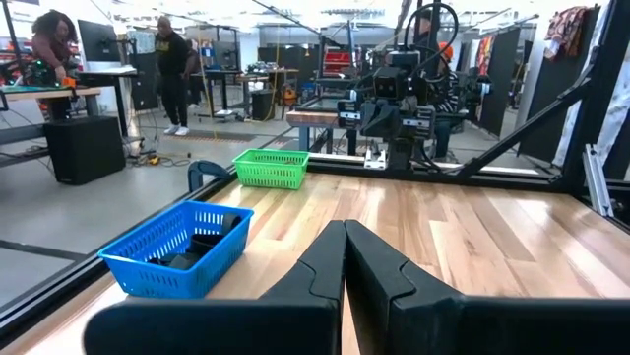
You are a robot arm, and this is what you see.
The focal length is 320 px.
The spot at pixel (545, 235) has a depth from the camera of 0.5 m.
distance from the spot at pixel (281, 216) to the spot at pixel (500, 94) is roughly 4.9 m
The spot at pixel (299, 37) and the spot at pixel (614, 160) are 4.0 m apart.
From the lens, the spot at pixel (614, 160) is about 2.5 m away.
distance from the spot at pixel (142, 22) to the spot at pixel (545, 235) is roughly 5.4 m
